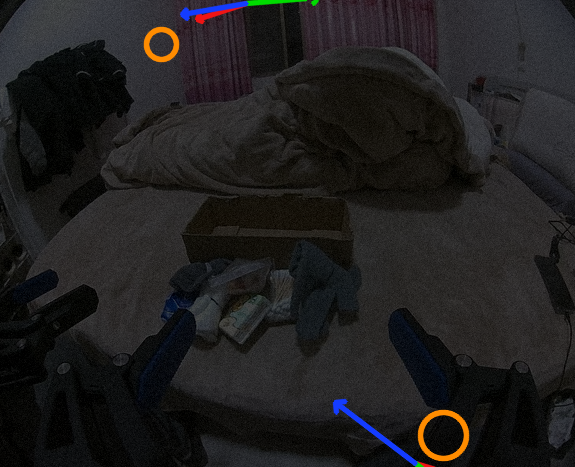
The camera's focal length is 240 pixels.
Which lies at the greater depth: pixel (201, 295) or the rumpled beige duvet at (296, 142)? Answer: the rumpled beige duvet at (296, 142)
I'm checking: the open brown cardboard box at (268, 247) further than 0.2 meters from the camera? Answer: yes
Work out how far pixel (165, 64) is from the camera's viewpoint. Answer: approximately 2.100 meters
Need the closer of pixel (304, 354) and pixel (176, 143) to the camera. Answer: pixel (304, 354)
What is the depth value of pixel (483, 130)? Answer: approximately 0.617 meters
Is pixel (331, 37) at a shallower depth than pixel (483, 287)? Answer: no
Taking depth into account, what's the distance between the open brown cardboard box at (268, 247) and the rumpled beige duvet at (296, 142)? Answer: approximately 0.316 meters
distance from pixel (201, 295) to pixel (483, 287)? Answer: approximately 0.438 meters
